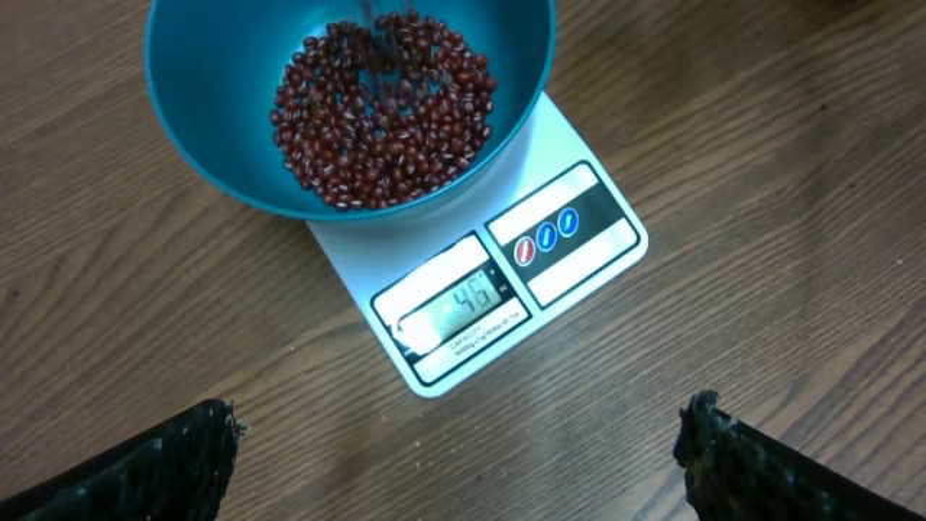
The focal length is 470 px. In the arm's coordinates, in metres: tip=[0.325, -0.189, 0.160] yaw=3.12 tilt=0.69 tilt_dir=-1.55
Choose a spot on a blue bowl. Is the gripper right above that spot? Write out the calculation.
Blue bowl: pixel (223, 44)
Where the gripper would land: (475, 395)
Error right in the image ~ -0.120 m
Error up in the image ~ 0.163 m
Image right, in the arm's axes = (cos(yaw), sin(yaw)) = (cos(3.12), sin(3.12)) = (-1.000, 0.022)
Image up, in the arm's axes = (-sin(yaw), cos(yaw)) = (-0.022, -1.000)
Move = error right * image right + error up * image up = -0.120 * (-1.000, 0.022) + 0.163 * (-0.022, -1.000) = (0.116, -0.166) m
Target = tip + move = (0.325, -0.189) + (0.116, -0.166) = (0.441, -0.355) m
Distance to move = sqrt(0.116**2 + (-0.166)**2) = 0.203 m
Lined up (within 0.02 m)? 0.203 >= 0.02, so no
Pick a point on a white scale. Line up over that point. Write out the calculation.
White scale: pixel (460, 274)
Where the gripper would land: (475, 395)
Error right in the image ~ -0.007 m
Error up in the image ~ 0.063 m
Image right, in the arm's axes = (cos(yaw), sin(yaw)) = (cos(3.12), sin(3.12)) = (-1.000, 0.022)
Image up, in the arm's axes = (-sin(yaw), cos(yaw)) = (-0.022, -1.000)
Move = error right * image right + error up * image up = -0.007 * (-1.000, 0.022) + 0.063 * (-0.022, -1.000) = (0.006, -0.063) m
Target = tip + move = (0.325, -0.189) + (0.006, -0.063) = (0.331, -0.252) m
Distance to move = sqrt(0.006**2 + (-0.063)**2) = 0.063 m
Lined up before moving (within 0.02 m)? 0.063 >= 0.02, so no
